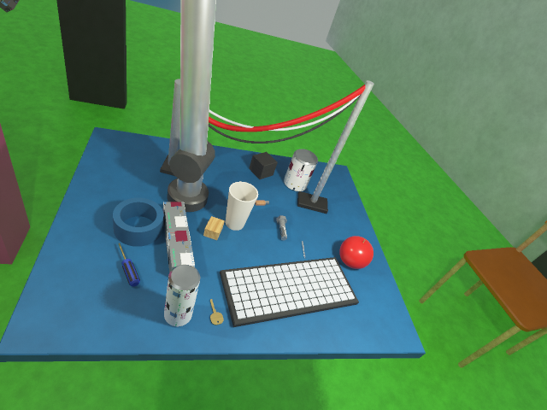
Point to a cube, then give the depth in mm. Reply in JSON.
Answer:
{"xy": [262, 165], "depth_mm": 1020}

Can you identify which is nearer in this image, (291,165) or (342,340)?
(342,340)

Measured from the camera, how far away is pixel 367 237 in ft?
3.28

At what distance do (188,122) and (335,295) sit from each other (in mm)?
501

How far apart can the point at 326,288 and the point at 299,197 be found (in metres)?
0.30

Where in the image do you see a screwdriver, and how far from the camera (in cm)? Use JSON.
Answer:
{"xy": [129, 270], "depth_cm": 70.4}

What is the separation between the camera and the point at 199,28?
0.61 m

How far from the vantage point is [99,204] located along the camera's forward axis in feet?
2.71

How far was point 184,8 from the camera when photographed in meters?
0.60

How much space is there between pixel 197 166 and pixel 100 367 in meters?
1.09

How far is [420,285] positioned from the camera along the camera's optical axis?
7.225ft

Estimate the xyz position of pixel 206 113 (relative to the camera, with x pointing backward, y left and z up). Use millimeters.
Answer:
(-736, 141, 193)

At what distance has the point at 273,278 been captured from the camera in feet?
2.59

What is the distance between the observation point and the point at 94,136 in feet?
3.26

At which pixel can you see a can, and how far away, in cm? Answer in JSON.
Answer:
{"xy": [181, 295], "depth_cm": 59.0}

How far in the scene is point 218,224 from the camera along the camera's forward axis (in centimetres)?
84.5

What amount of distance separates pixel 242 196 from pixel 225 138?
198.6 centimetres

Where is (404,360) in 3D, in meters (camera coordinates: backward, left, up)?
(-1.791, -0.669, -0.796)

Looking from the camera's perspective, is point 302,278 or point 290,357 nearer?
point 290,357

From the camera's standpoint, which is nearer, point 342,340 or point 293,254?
point 342,340
